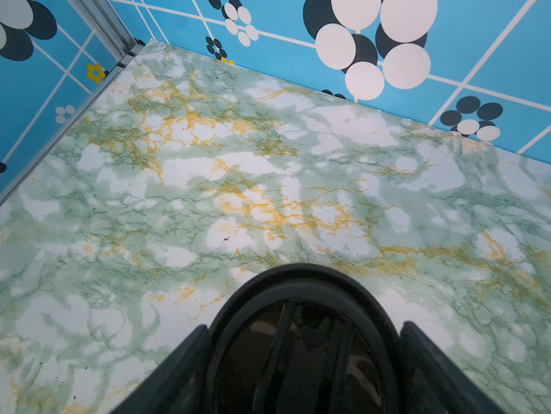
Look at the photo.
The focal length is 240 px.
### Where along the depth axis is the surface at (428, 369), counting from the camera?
7.0 centimeters.

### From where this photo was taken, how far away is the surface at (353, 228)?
28.0 centimeters.

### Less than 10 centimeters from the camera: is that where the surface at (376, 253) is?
No.

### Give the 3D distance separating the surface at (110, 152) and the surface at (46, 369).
25.0 centimeters.

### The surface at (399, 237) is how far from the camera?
26.9 centimeters.

